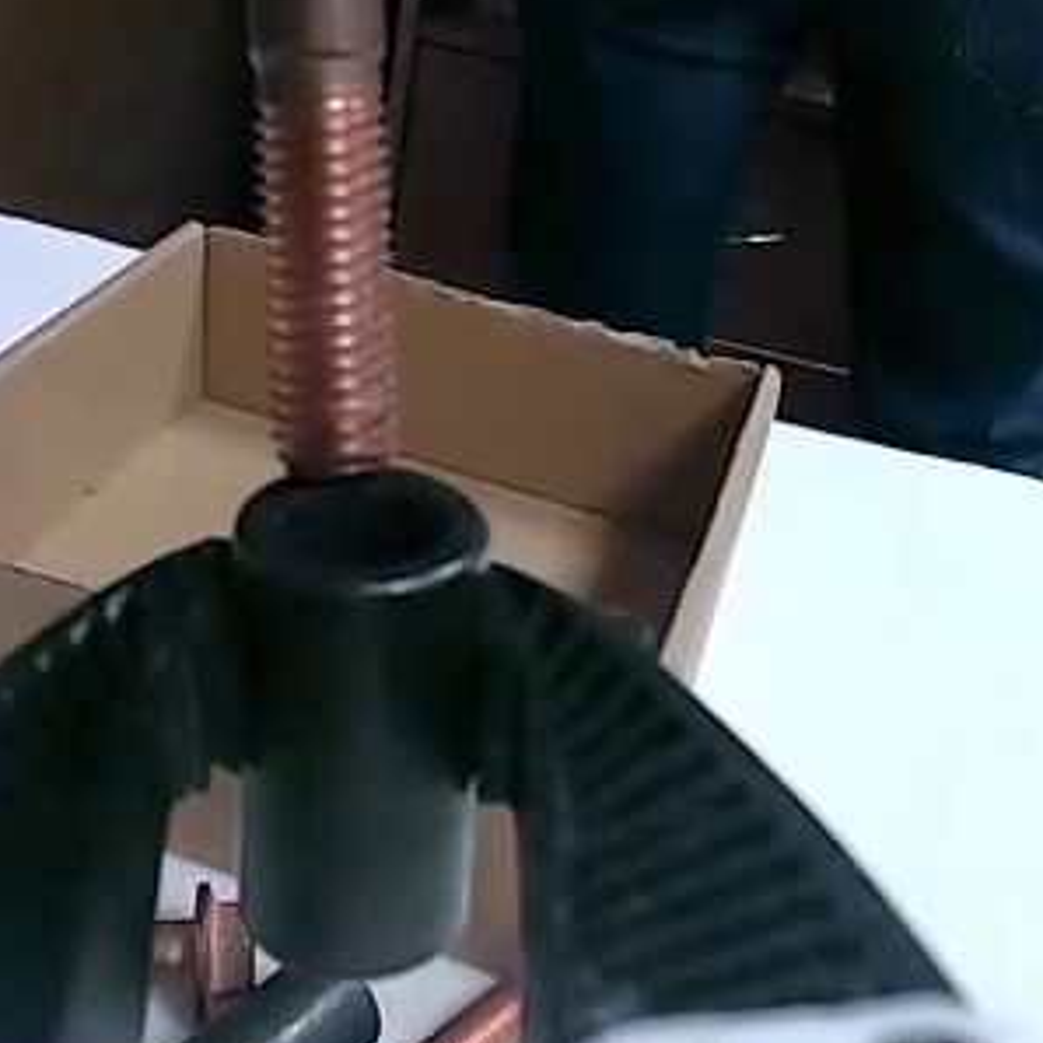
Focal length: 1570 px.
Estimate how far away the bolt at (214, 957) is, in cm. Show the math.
Physical size ≈ 1.6 cm
Endpoints: (186, 922), (243, 993)
Size in the image = sqrt((243 - 186)^2 + (993 - 922)^2) = 91 px
Depth = focal length * physical size / size in the image = 1570 * 1.6 / 91 = 27.6 cm
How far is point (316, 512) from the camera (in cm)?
12.7
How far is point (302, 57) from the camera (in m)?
0.122
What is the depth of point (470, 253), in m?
1.394
